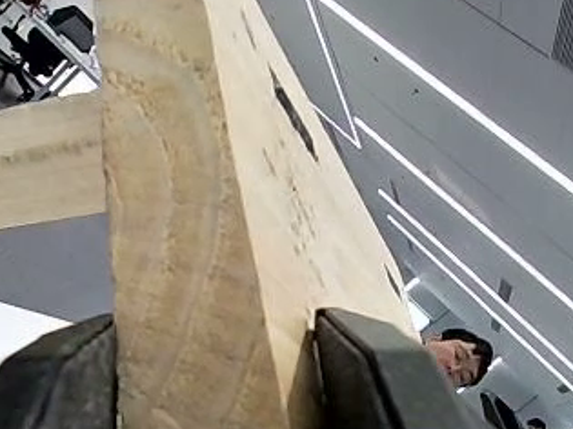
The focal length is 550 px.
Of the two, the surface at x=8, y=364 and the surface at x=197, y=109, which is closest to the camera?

The surface at x=8, y=364.

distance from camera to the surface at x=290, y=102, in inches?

6.3 inches.

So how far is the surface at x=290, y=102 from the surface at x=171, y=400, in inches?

4.1 inches.

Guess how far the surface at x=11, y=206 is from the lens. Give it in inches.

6.7 inches.

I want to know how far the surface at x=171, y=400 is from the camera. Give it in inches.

2.9 inches.

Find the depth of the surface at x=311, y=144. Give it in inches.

6.7 inches.

